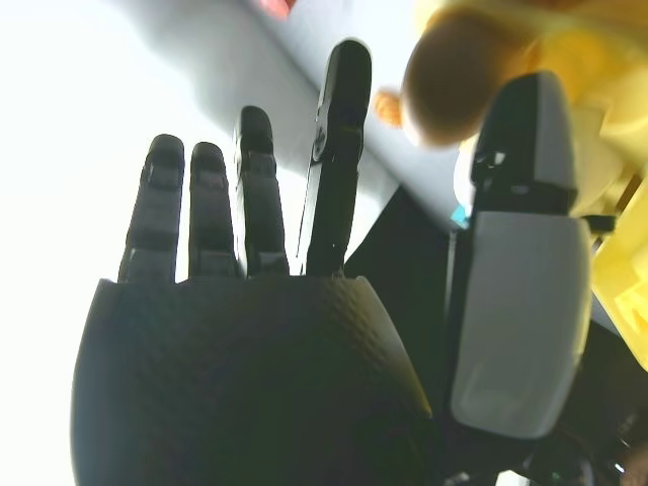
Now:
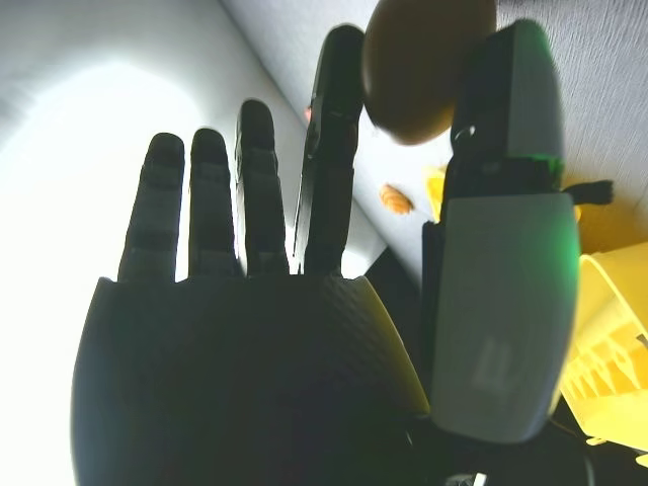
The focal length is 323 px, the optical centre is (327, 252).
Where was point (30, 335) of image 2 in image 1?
[15, 324]
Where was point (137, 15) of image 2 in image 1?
out of view
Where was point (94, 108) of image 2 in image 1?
[7, 53]
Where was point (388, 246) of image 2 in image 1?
[400, 185]
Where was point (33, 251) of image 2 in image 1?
out of view
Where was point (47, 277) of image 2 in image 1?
[14, 261]
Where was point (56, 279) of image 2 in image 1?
[25, 262]
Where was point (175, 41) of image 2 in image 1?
out of view
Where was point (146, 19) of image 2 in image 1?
out of view
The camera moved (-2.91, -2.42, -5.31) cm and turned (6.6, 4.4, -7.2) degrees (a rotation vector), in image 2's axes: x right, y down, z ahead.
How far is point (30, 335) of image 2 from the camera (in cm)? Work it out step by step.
In image 1: (15, 324)
Lens distortion: too large to triangulate
Depth ~ 33.3 cm
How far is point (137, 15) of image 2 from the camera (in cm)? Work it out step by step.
In image 1: out of view, so can't triangulate
Depth ~ 26.0 cm
